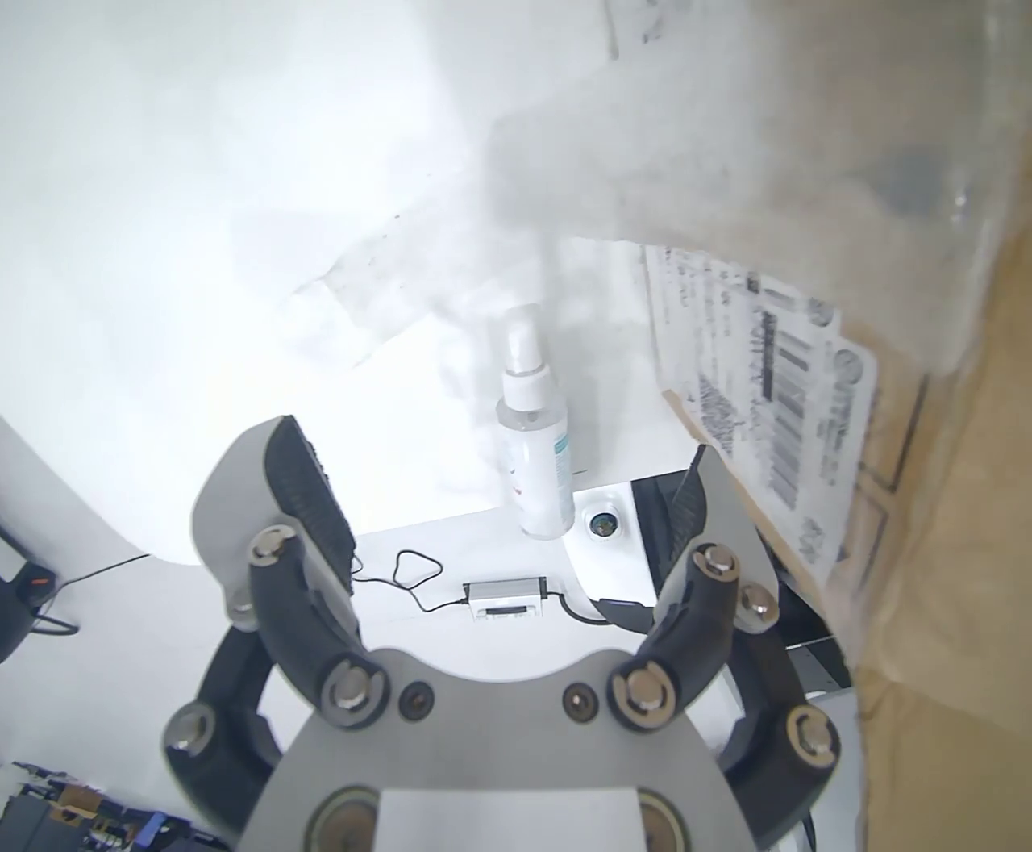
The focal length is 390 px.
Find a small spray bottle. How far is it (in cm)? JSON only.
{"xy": [534, 453], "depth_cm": 21.0}
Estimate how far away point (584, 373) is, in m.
0.23
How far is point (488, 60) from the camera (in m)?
0.15
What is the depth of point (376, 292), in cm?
19.7
